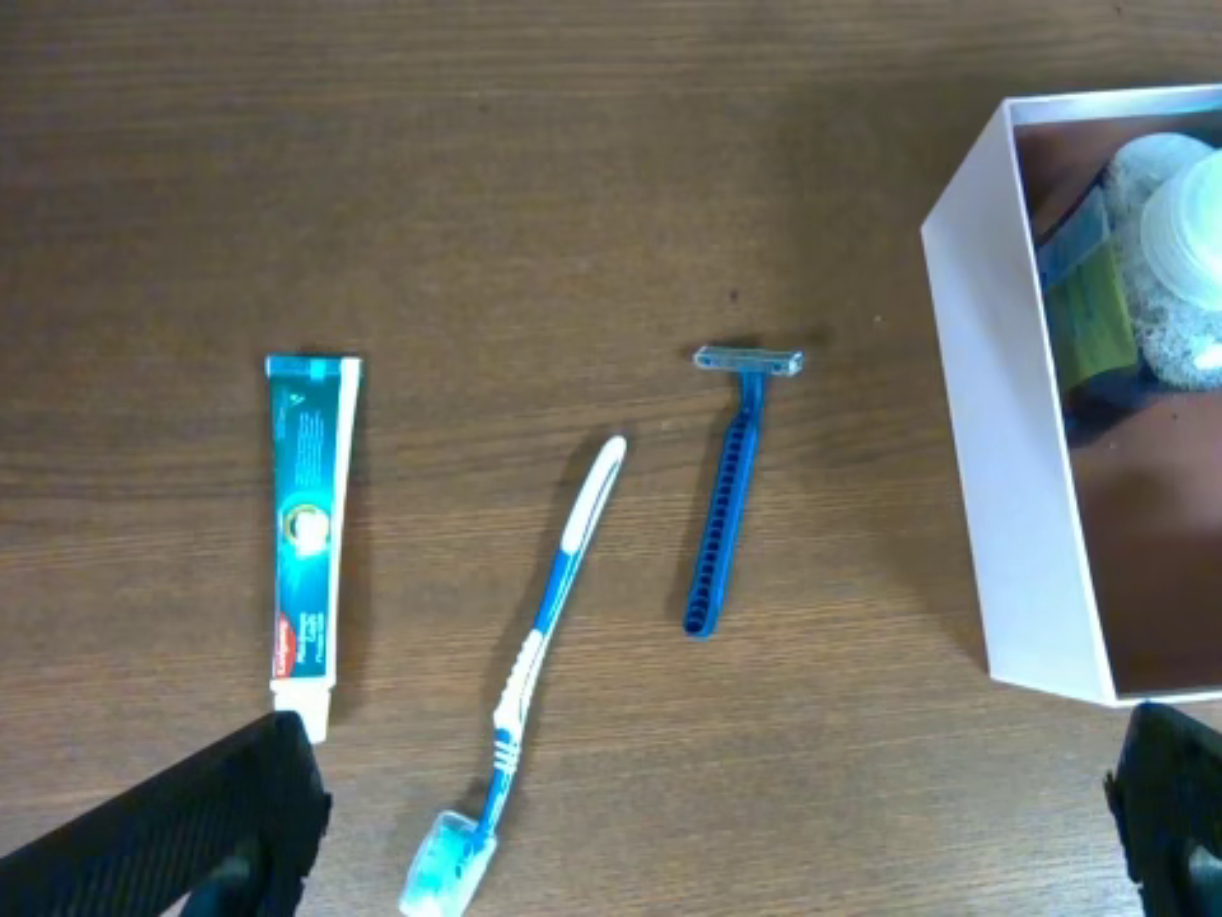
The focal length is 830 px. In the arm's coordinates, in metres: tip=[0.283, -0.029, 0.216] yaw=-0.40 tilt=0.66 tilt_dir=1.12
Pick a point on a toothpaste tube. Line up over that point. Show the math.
Toothpaste tube: pixel (311, 380)
Where the gripper would land: (700, 666)
Gap right in the image ≈ -0.151 m
Gap up in the image ≈ 0.106 m
Image right, in the arm's axes = (cos(yaw), sin(yaw)) = (cos(-0.40), sin(-0.40)) = (0.921, -0.389)
Image up, in the arm's axes = (-sin(yaw), cos(yaw)) = (0.389, 0.921)
Move = gap right × image right + gap up × image up = -0.151 × (0.921, -0.389) + 0.106 × (0.389, 0.921) = (-0.098, 0.156) m
Target = tip + move = (0.283, -0.029) + (-0.098, 0.156) = (0.185, 0.127) m
Length of the move = √((-0.098)² + 0.156²) = 0.184 m
Lined up before moving (within 0.02 m)? 0.184 ≥ 0.02, so no
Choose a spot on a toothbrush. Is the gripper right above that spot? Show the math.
Toothbrush: pixel (459, 844)
Where the gripper would land: (700, 666)
Gap right in the image ≈ -0.084 m
Gap up in the image ≈ -0.061 m
Image right, in the arm's axes = (cos(yaw), sin(yaw)) = (cos(-0.40), sin(-0.40)) = (0.921, -0.389)
Image up, in the arm's axes = (-sin(yaw), cos(yaw)) = (0.389, 0.921)
Move = gap right × image right + gap up × image up = -0.084 × (0.921, -0.389) + (-0.061) × (0.389, 0.921) = (-0.101, -0.024) m
Target = tip + move = (0.283, -0.029) + (-0.101, -0.024) = (0.182, -0.053) m
Length of the move = √((-0.101)² + (-0.024)²) = 0.104 m
Lined up (within 0.02 m)? 0.104 ≥ 0.02, so no
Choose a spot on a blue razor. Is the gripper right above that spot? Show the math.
Blue razor: pixel (754, 365)
Where the gripper would land: (700, 666)
Gap right in the image ≈ 0.020 m
Gap up in the image ≈ 0.117 m
Image right, in the arm's axes = (cos(yaw), sin(yaw)) = (cos(-0.40), sin(-0.40)) = (0.921, -0.389)
Image up, in the arm's axes = (-sin(yaw), cos(yaw)) = (0.389, 0.921)
Move = gap right × image right + gap up × image up = 0.020 × (0.921, -0.389) + 0.117 × (0.389, 0.921) = (0.064, 0.100) m
Target = tip + move = (0.283, -0.029) + (0.064, 0.100) = (0.347, 0.071) m
Length of the move = √(0.064² + 0.100²) = 0.119 m
Lined up (within 0.02 m)? 0.119 ≥ 0.02, so no
